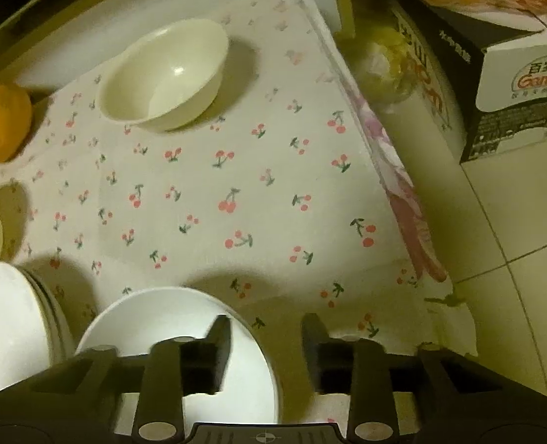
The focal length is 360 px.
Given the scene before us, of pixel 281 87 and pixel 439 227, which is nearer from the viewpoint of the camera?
pixel 281 87

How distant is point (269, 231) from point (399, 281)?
8.2 cm

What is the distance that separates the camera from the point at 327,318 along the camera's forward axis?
0.617 feet

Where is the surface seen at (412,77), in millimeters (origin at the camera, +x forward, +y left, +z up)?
(584, -245, 256)

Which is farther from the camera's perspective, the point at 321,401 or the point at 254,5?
the point at 254,5

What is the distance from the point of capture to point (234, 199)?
0.239 metres

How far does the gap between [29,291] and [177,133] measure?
0.164 meters

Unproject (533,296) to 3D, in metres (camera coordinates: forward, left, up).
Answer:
(0.433, -0.381, -0.105)

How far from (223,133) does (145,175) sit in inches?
2.69

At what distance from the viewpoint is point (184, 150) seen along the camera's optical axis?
27.0 cm

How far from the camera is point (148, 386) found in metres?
0.068

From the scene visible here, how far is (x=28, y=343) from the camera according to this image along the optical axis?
22.6 cm

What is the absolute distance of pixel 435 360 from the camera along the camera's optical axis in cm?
7.8

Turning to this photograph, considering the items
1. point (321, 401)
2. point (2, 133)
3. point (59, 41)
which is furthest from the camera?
point (59, 41)

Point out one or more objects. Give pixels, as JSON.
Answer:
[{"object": "white bowl", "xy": [166, 329]}]

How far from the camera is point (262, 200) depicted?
232 mm

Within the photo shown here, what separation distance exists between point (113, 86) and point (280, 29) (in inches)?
6.13

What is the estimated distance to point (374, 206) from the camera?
0.206 meters
